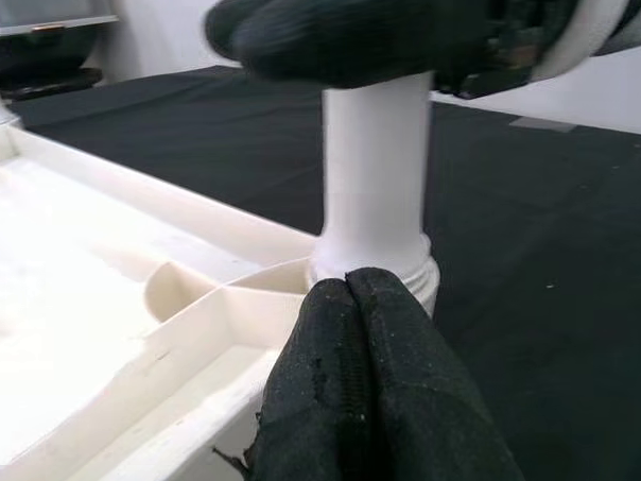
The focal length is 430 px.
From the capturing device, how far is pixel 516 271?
263mm

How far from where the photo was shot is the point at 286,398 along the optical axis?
6.1 centimetres

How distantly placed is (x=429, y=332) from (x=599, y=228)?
296 millimetres

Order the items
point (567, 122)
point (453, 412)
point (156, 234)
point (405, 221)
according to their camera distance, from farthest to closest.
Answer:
1. point (567, 122)
2. point (156, 234)
3. point (405, 221)
4. point (453, 412)

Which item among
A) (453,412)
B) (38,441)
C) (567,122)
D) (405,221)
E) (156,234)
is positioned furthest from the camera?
(567,122)

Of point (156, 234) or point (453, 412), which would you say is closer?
point (453, 412)

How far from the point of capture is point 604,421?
17.5cm

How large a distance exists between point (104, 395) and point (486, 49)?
0.164 m

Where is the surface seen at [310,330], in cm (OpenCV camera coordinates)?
(-0.2, 1.5, 7.2)

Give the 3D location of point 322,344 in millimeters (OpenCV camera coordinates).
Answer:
(0, 16, 68)

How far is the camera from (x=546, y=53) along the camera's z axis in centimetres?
15.2

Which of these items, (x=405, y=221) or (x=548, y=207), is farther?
(x=548, y=207)

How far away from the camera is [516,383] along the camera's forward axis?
19.0cm

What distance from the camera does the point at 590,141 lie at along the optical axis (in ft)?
1.497

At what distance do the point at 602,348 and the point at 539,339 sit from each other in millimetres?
28

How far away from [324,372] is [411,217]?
0.395 ft

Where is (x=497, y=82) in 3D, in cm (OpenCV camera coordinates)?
(6.3, -5.7, 15.5)

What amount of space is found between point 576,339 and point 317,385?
0.200 metres

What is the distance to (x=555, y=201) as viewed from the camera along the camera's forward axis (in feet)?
1.127

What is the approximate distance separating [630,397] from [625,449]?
28mm

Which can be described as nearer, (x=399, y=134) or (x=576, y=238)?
(x=399, y=134)

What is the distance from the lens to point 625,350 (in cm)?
20.6

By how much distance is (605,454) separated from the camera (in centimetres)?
16.2
